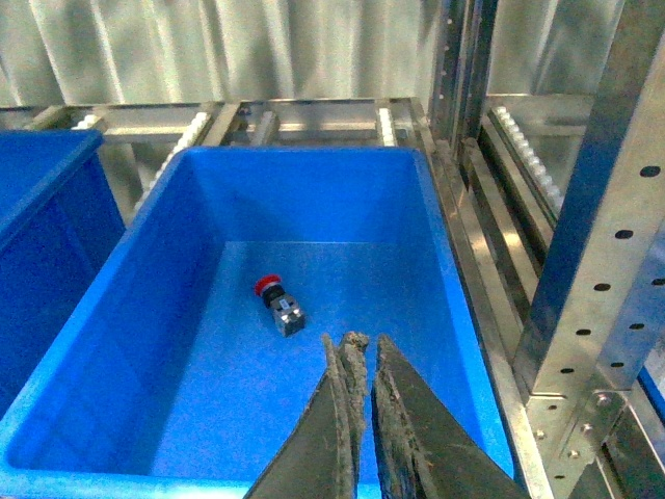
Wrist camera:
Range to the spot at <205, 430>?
roughly 44.3 centimeters

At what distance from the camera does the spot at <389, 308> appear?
roughly 58.1 centimeters

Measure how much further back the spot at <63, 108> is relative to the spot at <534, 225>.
roughly 29.5 centimeters

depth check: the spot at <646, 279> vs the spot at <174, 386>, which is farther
the spot at <174, 386>

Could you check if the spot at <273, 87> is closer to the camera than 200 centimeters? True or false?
true

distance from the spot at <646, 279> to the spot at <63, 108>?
roughly 120.3 centimeters

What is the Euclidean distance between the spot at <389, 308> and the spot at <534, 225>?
roughly 32.9 centimeters

